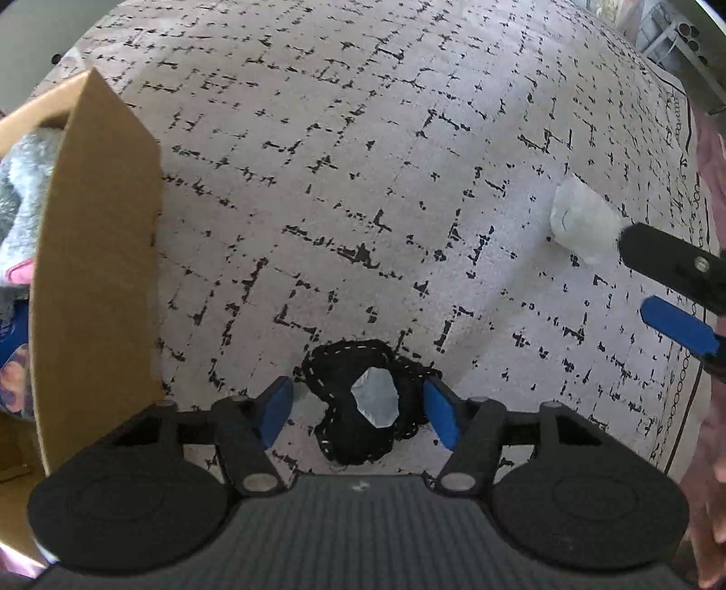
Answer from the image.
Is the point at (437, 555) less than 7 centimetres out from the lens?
Yes
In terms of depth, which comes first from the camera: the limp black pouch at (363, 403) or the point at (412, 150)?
The limp black pouch at (363, 403) sits closer.
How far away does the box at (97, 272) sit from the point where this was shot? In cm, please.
10.2 centimetres or so.
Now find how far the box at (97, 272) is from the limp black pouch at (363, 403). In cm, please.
12.0 centimetres
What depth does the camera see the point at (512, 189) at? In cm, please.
Estimated at 17.9 centimetres.
